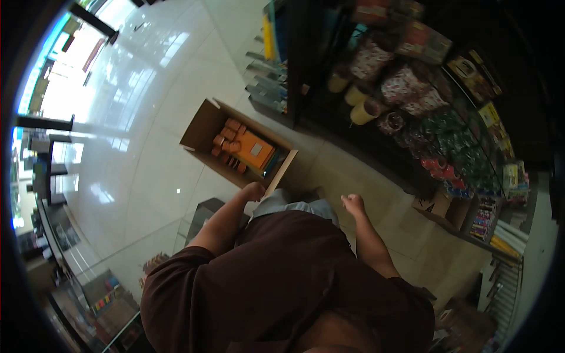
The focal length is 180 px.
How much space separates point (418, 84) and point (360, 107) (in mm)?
328

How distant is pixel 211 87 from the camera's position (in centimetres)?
131.6

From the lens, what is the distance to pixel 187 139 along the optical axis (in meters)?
0.97

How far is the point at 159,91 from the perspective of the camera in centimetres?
161.4

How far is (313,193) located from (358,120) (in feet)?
2.27

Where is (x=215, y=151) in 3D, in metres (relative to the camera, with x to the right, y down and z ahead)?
(-0.545, -0.209, 1.274)

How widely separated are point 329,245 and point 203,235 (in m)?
0.25

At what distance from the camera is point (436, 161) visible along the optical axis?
68.5 cm

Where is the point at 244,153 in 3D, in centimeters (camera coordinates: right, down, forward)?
(-30.9, -18.2, 127.2)

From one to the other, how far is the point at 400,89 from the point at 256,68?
651mm

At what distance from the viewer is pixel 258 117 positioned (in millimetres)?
1312

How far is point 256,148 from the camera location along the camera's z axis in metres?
1.27

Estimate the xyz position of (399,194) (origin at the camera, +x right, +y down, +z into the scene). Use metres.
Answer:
(0.993, 0.136, 1.371)

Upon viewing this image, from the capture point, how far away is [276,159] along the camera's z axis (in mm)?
1387

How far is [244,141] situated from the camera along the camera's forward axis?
1.26 meters

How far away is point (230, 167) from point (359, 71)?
1.12 metres

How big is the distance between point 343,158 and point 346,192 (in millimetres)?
275

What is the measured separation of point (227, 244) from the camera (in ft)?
1.18
